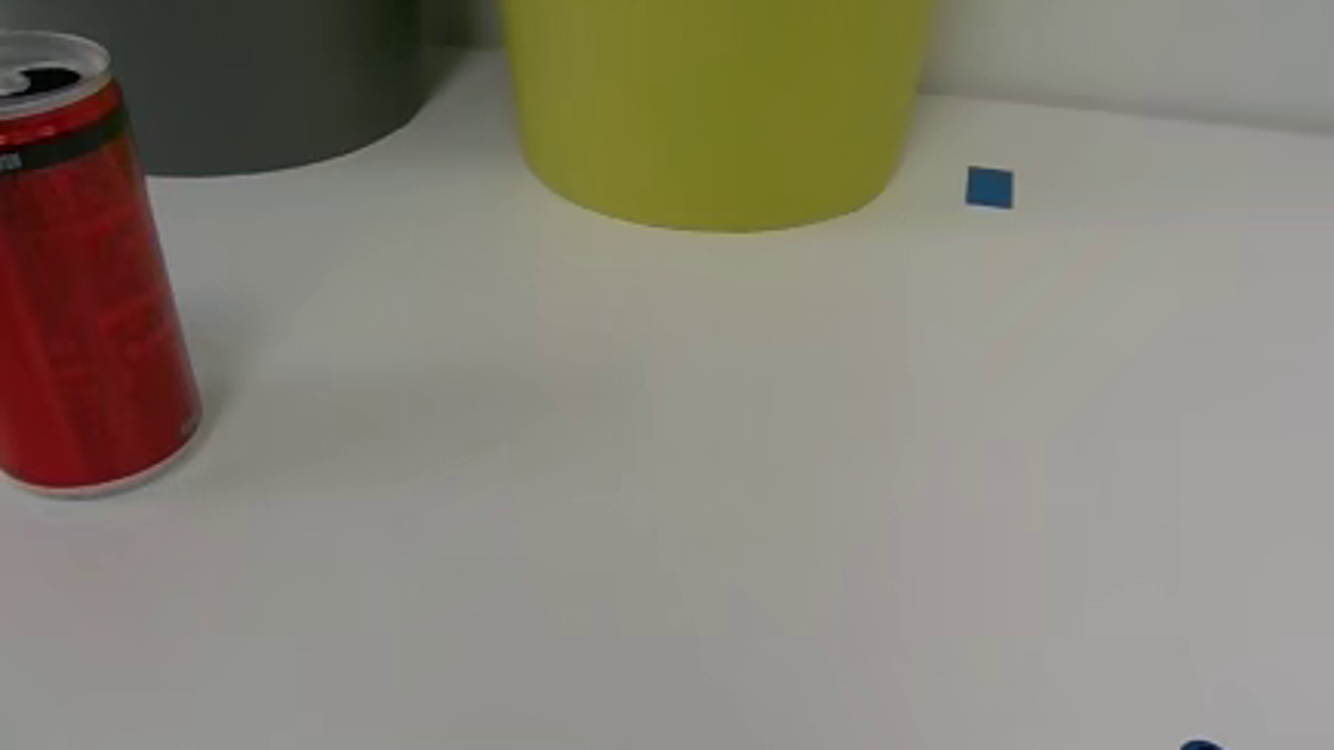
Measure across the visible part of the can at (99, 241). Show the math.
Actual size ~ 10.6 cm
Edge pixels: (99, 47), (99, 487)
Size in pixels = 487 - 47 = 440 px
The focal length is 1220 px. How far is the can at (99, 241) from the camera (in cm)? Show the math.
Distance = focal length * actual size / size in pixels = 1220 * 10.6 / 440 = 29.4 cm
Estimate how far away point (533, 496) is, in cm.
31.8
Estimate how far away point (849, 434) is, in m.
0.35
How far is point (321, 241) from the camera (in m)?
0.43
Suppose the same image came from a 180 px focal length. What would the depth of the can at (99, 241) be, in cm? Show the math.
Distance = focal length * actual size / size in pixels = 180 * 10.6 / 440 = 4.3 cm
